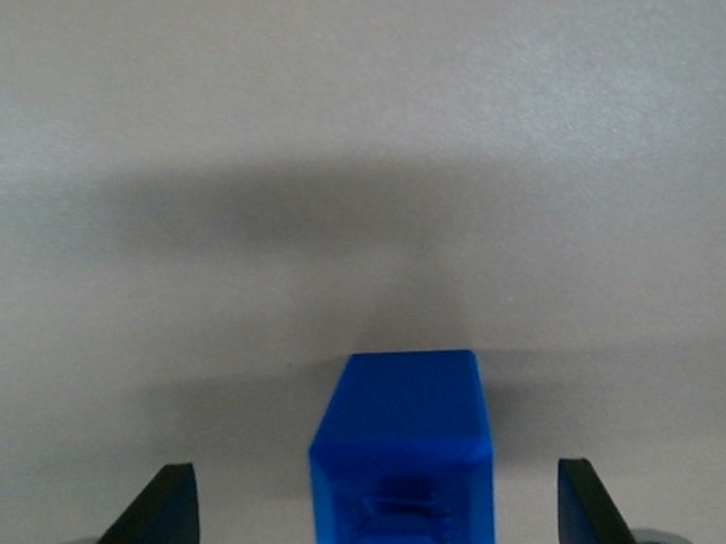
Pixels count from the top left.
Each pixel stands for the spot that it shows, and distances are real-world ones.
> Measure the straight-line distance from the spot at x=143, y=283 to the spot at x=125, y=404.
45 millimetres
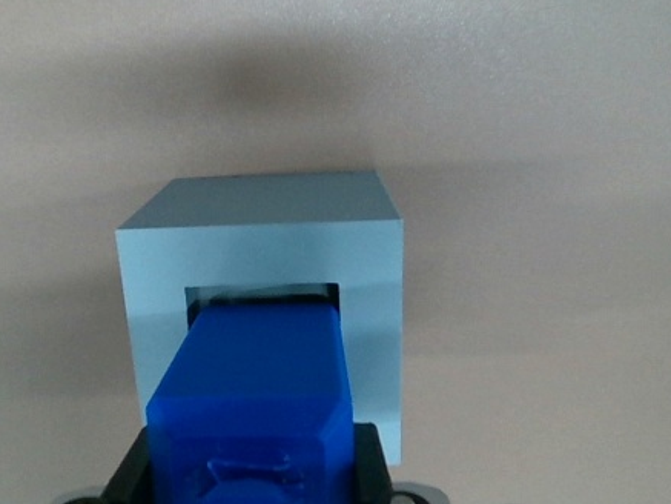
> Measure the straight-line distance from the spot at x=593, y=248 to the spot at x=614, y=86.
71 millimetres
